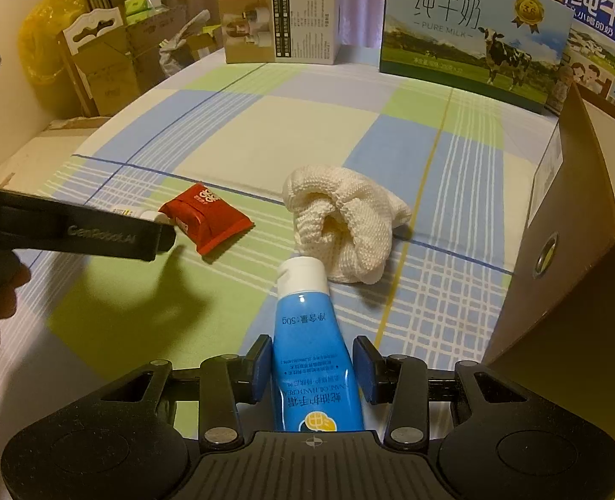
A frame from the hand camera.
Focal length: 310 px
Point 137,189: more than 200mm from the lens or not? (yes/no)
yes
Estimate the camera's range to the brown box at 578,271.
81mm
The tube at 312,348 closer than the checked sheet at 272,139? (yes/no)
yes
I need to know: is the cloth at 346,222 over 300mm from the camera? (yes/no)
no
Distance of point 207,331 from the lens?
176mm
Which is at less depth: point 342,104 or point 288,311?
point 288,311
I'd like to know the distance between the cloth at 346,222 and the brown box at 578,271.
120mm
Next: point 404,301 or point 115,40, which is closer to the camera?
point 404,301
